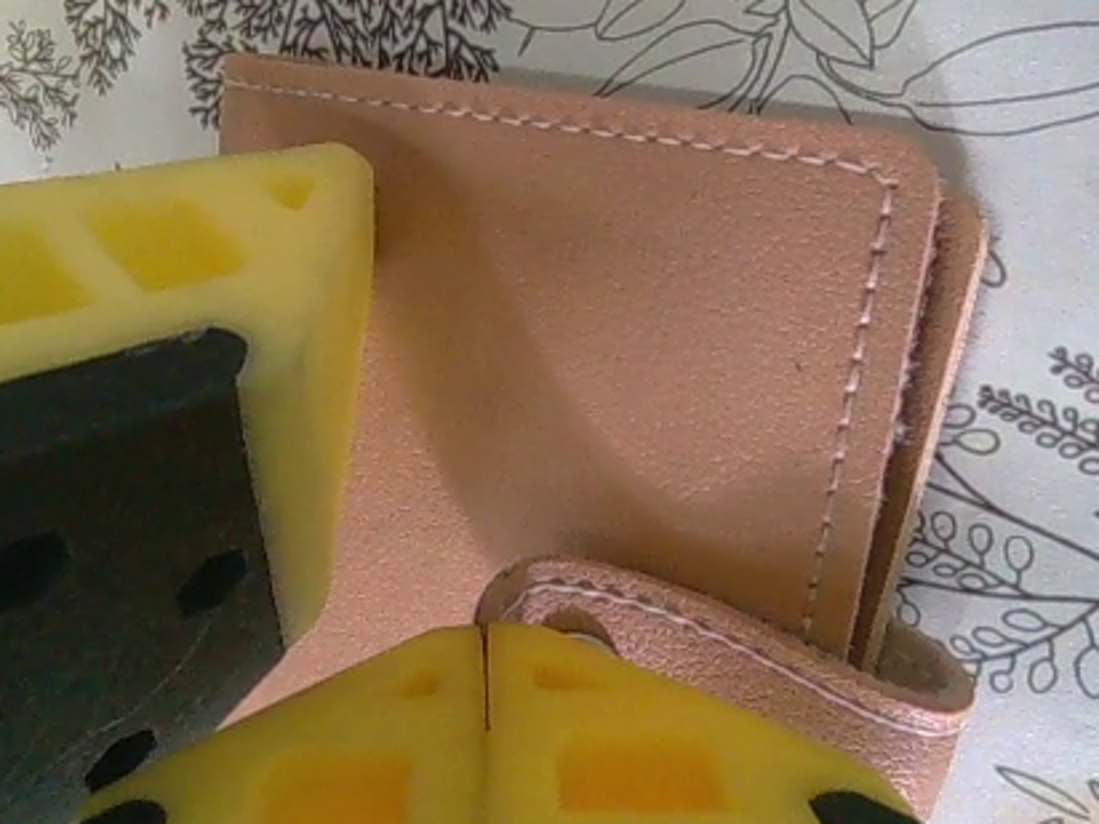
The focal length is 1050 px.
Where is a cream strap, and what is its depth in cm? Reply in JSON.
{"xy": [894, 716], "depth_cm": 8.7}
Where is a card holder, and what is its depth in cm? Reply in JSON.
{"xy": [662, 350], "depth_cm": 9.7}
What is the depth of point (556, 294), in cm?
10.2
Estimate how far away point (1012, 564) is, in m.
0.09
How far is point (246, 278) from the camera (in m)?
0.07
